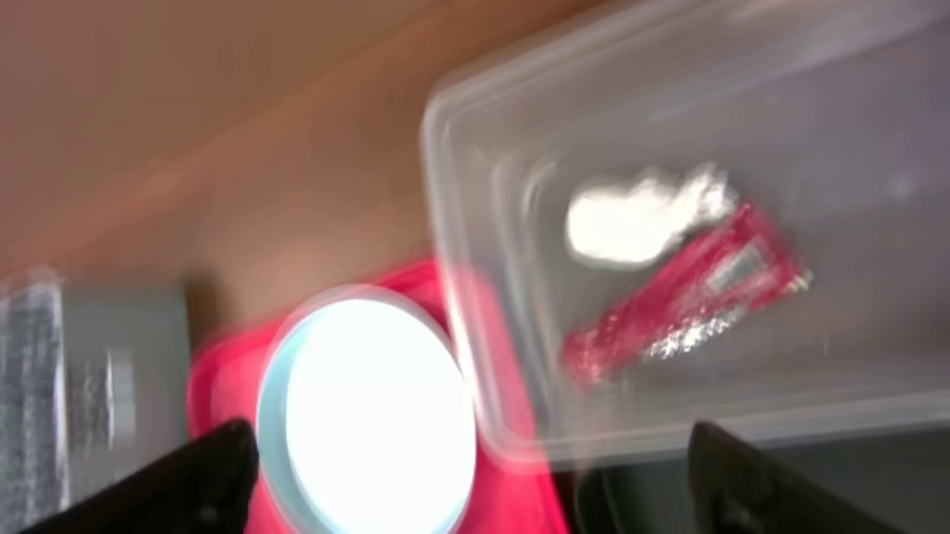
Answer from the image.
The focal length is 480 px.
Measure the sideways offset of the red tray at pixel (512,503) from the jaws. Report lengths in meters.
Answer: right by 0.027
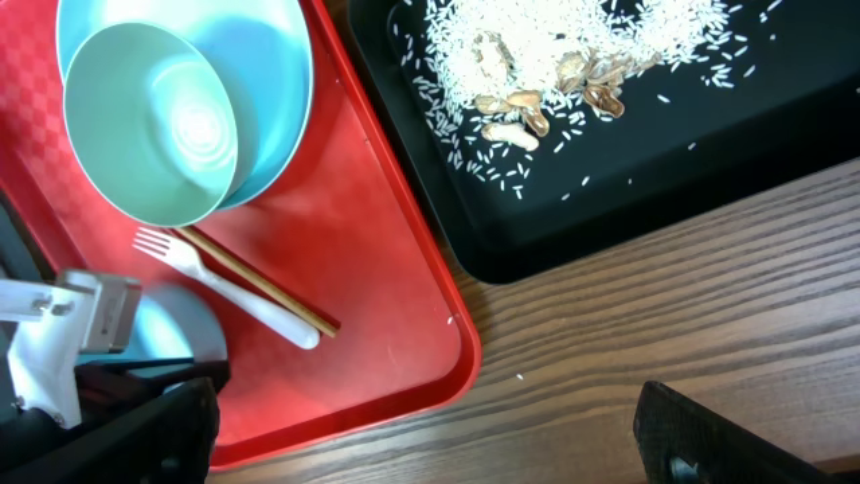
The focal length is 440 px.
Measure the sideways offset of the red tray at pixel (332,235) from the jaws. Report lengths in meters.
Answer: left by 0.067
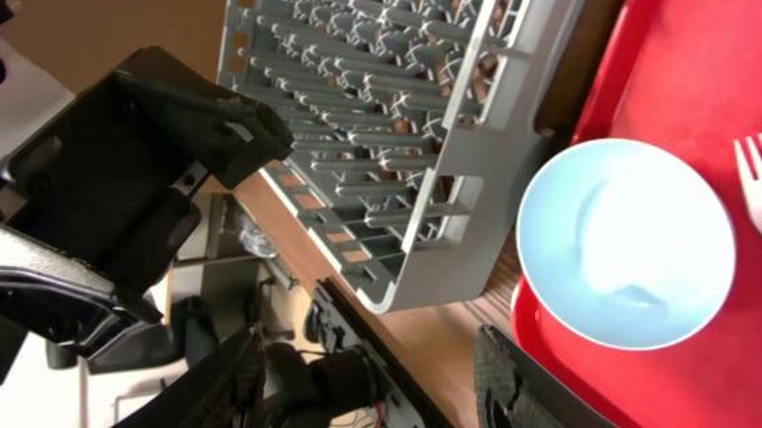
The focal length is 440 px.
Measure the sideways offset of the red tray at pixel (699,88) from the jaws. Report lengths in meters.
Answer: right by 0.189
